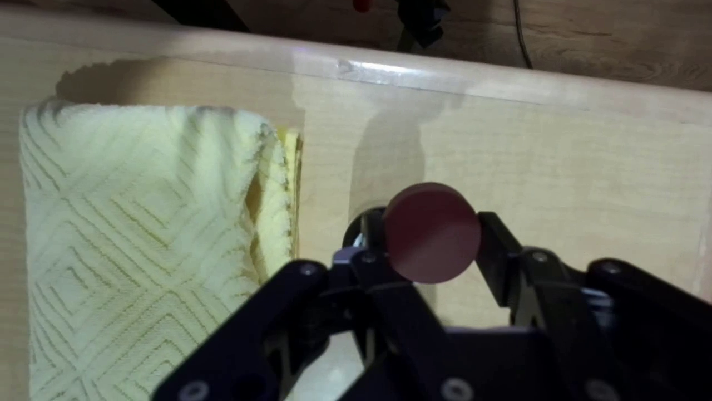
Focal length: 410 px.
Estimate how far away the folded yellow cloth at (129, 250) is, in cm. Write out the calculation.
Physical size ≈ 15.5 cm
Endpoints: (26, 250), (291, 250)
Size in pixels = 291 - 26 = 265 px
Distance = focal length × physical size / size in pixels = 410 × 15.5 / 265 = 24.0 cm
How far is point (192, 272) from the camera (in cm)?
24.3
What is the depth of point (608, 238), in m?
0.28
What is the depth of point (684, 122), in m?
0.27
